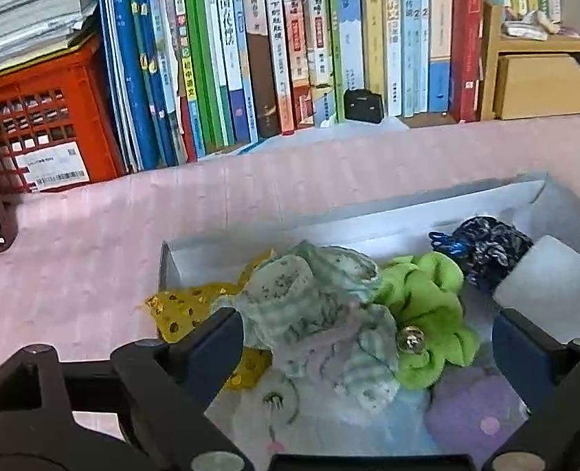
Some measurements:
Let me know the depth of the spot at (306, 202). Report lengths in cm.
Roughly 41.7 cm from the viewpoint.
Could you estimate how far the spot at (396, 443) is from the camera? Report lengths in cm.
The depth is 23.8 cm.
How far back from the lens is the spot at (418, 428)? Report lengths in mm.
The camera is 241 mm from the spot at (418, 428).
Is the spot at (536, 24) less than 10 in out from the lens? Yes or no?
no
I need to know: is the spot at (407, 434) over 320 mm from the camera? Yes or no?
no
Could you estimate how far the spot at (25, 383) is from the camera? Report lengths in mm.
It's 89 mm away.
